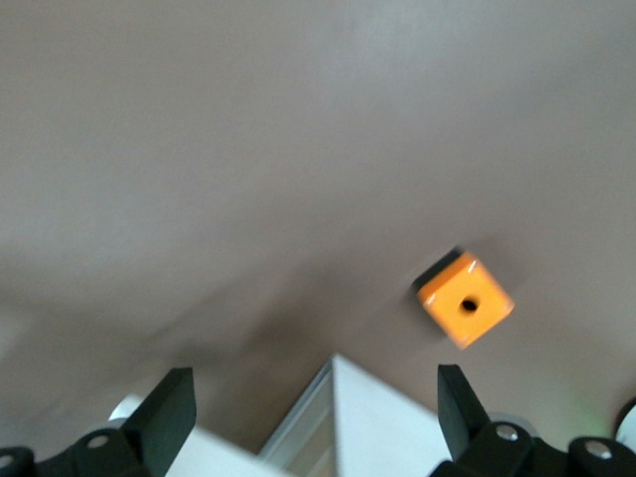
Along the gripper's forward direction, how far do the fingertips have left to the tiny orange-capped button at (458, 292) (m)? roughly 0.297 metres
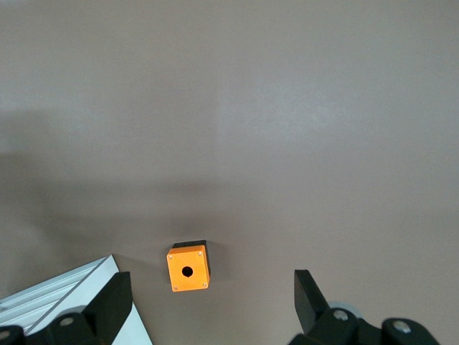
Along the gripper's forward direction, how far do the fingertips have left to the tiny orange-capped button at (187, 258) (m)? roughly 0.365 metres
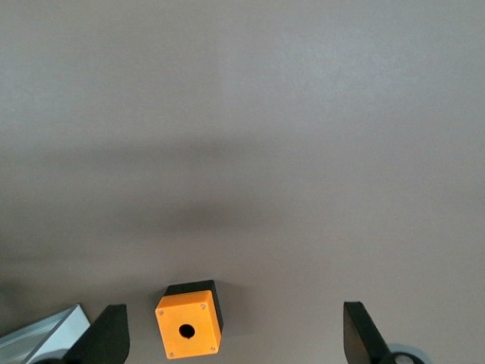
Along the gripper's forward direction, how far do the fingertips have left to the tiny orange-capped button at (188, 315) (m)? roughly 0.309 metres
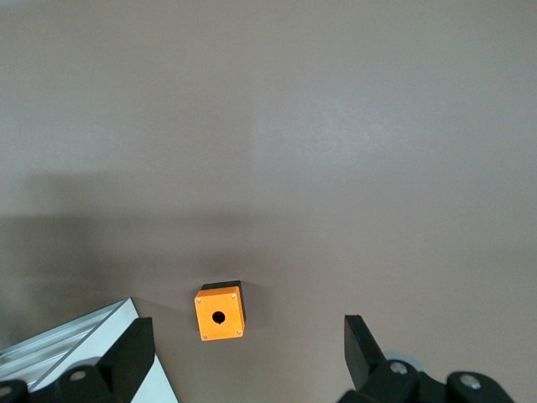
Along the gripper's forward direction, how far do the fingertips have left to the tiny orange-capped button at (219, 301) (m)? roughly 0.366 metres
